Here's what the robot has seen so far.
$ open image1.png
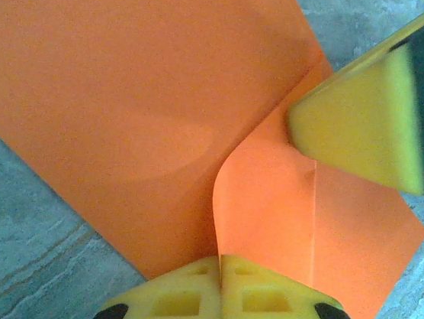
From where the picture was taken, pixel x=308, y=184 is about 10.9 centimeters away.
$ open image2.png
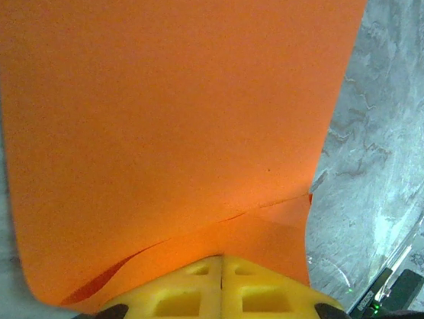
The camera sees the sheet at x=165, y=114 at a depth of 6.0 centimeters.
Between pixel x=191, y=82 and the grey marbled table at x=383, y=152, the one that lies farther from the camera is the grey marbled table at x=383, y=152.
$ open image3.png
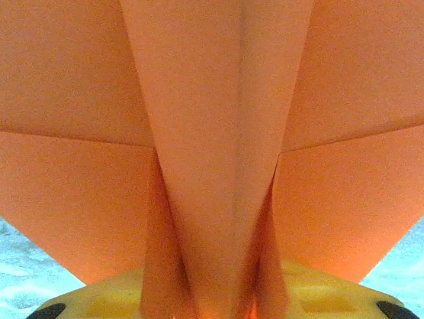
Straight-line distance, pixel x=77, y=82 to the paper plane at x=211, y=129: 3.6 centimeters.
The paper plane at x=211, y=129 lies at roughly 6.5 centimeters from the camera.
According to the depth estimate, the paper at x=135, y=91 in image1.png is 8.2 centimeters from the camera.
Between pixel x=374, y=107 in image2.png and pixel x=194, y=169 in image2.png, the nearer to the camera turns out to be pixel x=194, y=169 in image2.png.
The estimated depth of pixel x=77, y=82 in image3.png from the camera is 7.3 centimeters.
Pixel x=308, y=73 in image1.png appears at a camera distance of 10.9 centimeters.
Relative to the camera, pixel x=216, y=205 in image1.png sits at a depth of 9.2 centimeters.
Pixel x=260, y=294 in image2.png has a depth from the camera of 7.1 centimeters.
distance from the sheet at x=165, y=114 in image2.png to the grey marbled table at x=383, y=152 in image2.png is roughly 17.4 centimeters
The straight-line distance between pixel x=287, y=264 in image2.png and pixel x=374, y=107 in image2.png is 8.7 centimeters.
